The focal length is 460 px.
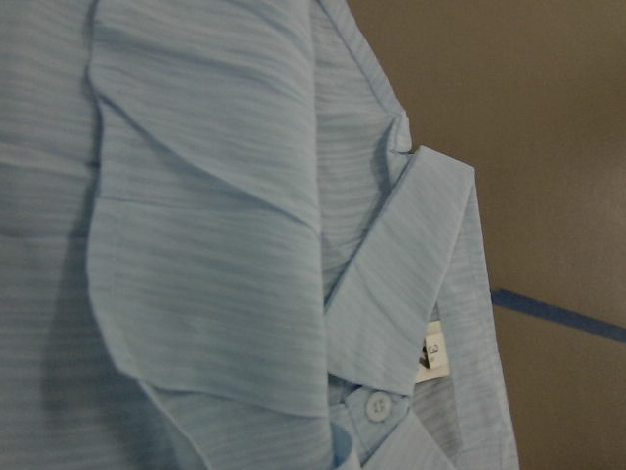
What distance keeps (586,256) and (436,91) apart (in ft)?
0.516

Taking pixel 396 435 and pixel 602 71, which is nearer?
pixel 396 435

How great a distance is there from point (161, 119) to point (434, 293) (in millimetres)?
145

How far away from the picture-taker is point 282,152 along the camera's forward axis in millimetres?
179

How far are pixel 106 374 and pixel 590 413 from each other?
279 millimetres

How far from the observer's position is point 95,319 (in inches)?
5.48

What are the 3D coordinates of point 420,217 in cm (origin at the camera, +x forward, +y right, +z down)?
(22.2, 5.2, -0.8)

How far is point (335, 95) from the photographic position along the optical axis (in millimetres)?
210

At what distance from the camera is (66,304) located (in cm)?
13.6

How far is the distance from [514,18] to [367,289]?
0.225m

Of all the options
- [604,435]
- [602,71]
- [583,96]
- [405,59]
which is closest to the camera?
[405,59]

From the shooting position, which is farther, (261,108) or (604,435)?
(604,435)

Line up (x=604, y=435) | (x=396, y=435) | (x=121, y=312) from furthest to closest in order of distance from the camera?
(x=604, y=435) → (x=396, y=435) → (x=121, y=312)

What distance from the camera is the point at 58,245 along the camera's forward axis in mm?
137

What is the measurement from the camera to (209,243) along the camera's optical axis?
16.3cm

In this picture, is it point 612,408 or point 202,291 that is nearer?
point 202,291

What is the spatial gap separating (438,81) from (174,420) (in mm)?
210

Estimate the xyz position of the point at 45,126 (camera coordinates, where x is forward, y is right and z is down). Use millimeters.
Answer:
(143, -84, -34)

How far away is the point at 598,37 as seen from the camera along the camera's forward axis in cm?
36.5

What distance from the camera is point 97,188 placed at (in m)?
0.145

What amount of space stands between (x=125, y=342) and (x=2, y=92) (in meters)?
0.086

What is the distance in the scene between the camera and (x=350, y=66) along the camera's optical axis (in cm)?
21.7

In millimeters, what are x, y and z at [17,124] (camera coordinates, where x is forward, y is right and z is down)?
(138, -90, -33)
